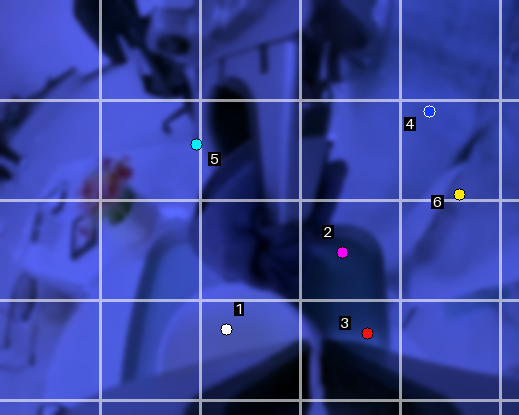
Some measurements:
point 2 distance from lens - 19cm
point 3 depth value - 15cm
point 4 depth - 16cm
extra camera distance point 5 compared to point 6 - 54cm
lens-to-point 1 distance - 13cm
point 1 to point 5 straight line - 67cm
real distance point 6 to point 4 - 10cm
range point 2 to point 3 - 8cm
